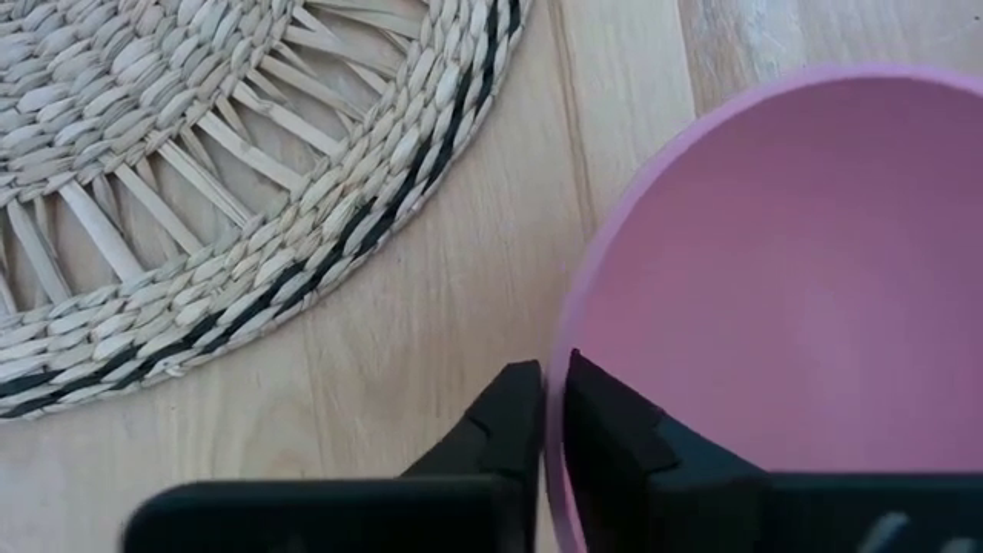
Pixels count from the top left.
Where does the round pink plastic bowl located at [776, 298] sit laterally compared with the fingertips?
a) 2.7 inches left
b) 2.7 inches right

b) 2.7 inches right

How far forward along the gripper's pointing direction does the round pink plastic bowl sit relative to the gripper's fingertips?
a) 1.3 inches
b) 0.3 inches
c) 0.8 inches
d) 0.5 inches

a) 1.3 inches

